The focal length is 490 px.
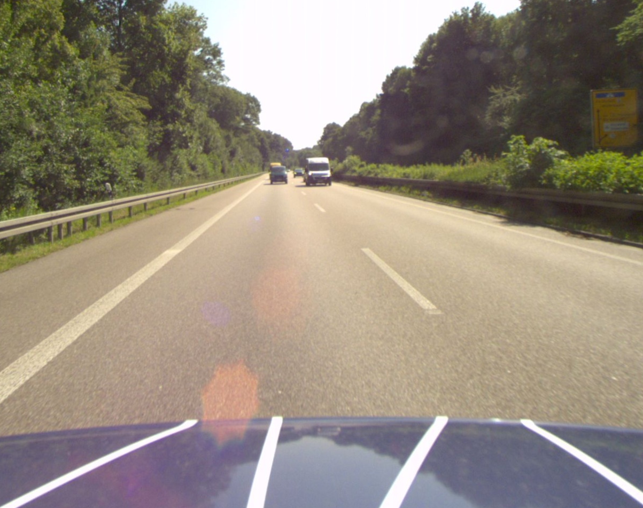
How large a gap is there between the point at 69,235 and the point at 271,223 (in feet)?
18.5

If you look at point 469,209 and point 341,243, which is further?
point 469,209

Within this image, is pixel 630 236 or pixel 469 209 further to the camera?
pixel 469 209

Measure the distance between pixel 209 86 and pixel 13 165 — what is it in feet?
220

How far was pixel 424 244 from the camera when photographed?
33.8 feet

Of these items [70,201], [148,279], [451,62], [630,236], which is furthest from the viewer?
[451,62]

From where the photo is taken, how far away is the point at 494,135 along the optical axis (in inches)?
2192

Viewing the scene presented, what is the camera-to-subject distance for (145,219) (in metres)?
16.8

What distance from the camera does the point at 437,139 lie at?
6848 centimetres

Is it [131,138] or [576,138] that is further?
[576,138]

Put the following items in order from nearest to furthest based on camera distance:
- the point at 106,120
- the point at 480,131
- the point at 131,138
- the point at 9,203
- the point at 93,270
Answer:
the point at 93,270 < the point at 9,203 < the point at 106,120 < the point at 131,138 < the point at 480,131

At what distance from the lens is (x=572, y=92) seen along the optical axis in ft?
137

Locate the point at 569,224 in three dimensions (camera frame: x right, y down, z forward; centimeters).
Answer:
(554, -74, 1164)

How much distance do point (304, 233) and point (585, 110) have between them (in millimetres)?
36910

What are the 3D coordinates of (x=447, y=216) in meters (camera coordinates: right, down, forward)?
(3.87, -1.26, 15.69)

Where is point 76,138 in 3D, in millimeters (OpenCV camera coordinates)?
(-8158, -3760, 15004)

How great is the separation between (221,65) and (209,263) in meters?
71.5

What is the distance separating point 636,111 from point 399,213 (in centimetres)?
2708

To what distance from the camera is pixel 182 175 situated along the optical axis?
120ft

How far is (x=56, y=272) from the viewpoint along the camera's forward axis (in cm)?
823

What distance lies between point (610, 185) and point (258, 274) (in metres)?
7.45

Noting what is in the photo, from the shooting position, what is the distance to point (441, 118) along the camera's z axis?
69851mm

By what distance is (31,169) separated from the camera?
11929 millimetres
